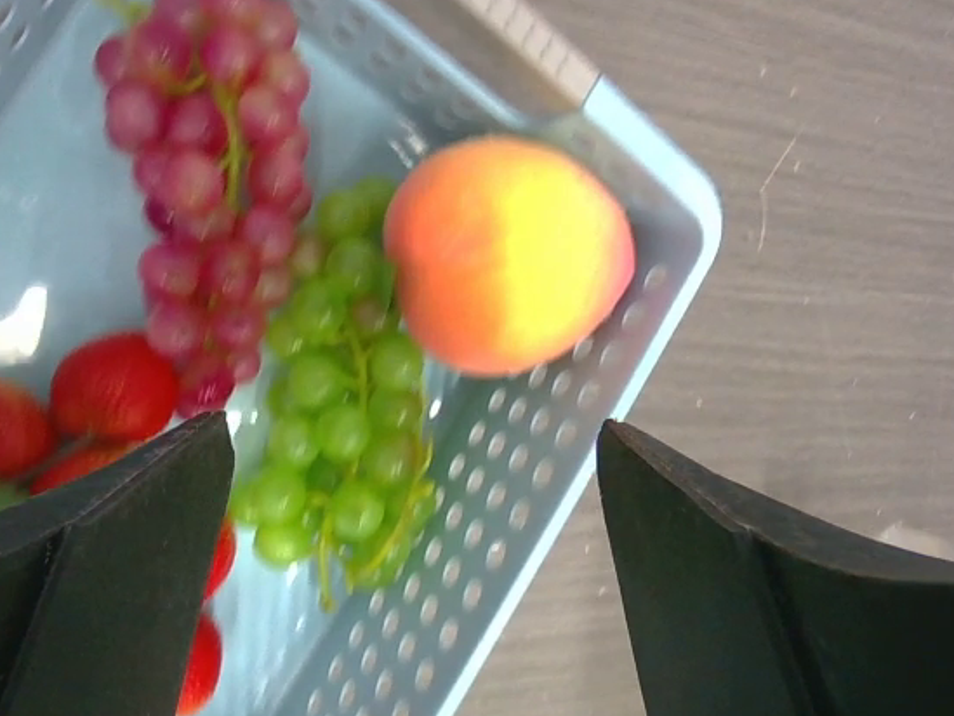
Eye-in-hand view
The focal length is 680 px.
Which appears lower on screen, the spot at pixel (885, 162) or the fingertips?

The fingertips are lower in the camera image.

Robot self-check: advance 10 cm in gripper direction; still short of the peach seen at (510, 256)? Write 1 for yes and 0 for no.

0

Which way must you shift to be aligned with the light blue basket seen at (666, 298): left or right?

It's right for the light blue basket seen at (666, 298).

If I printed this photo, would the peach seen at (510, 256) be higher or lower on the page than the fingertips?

The peach seen at (510, 256) is higher in the photo.

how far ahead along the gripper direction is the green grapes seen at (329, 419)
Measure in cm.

Approximately 4.3 cm.

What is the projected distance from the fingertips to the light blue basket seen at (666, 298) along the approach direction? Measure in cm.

Approx. 6.8 cm.

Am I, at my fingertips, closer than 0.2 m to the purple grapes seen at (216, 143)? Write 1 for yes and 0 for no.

1

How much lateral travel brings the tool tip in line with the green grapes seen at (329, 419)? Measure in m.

0.029 m left or so.

